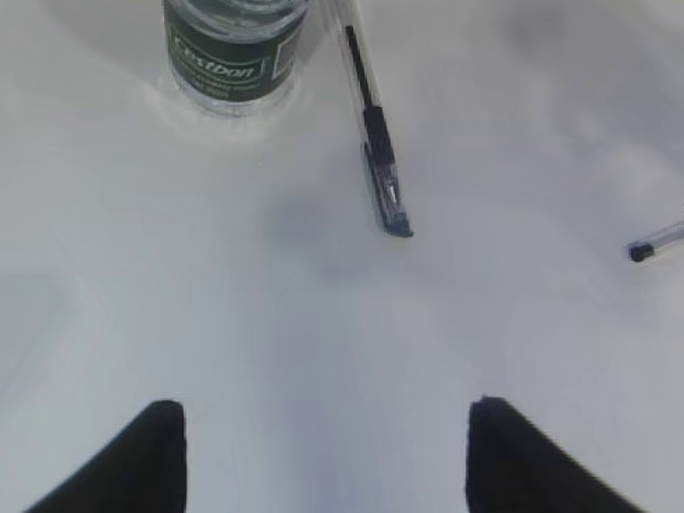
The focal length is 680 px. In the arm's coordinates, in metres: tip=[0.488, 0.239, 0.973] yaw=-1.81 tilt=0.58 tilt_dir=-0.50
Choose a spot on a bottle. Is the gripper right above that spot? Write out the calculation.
Bottle: at (234, 9)
Where the gripper would land: (250, 416)
Gap right in the picture ≈ -0.017 m
Gap up in the picture ≈ 0.145 m
Picture right, in the arm's axes = (cos(yaw), sin(yaw)) = (cos(-1.81), sin(-1.81)) = (-0.237, -0.972)
Picture up, in the arm's axes = (-sin(yaw), cos(yaw)) = (0.972, -0.237)
Move = gap right * picture right + gap up * picture up = -0.017 * (-0.237, -0.972) + 0.145 * (0.972, -0.237) = (0.145, -0.018) m
Target = tip + move = (0.488, 0.239) + (0.145, -0.018) = (0.633, 0.221) m
Length of the move = sqrt(0.145^2 + (-0.018)^2) = 0.146 m
Lined up (within 0.02 m)? 0.146 >= 0.02, so no
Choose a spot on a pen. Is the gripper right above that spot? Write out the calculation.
Pen: at (378, 148)
Where the gripper would land: (250, 416)
Gap right in the picture ≈ 0.059 m
Gap up in the picture ≈ 0.132 m
Picture right, in the arm's axes = (cos(yaw), sin(yaw)) = (cos(-1.81), sin(-1.81)) = (-0.237, -0.972)
Picture up, in the arm's axes = (-sin(yaw), cos(yaw)) = (0.972, -0.237)
Move = gap right * picture right + gap up * picture up = 0.059 * (-0.237, -0.972) + 0.132 * (0.972, -0.237) = (0.114, -0.089) m
Target = tip + move = (0.488, 0.239) + (0.114, -0.089) = (0.602, 0.150) m
Length of the move = sqrt(0.114^2 + (-0.089)^2) = 0.145 m
Lined up (within 0.02 m)? 0.145 >= 0.02, so no
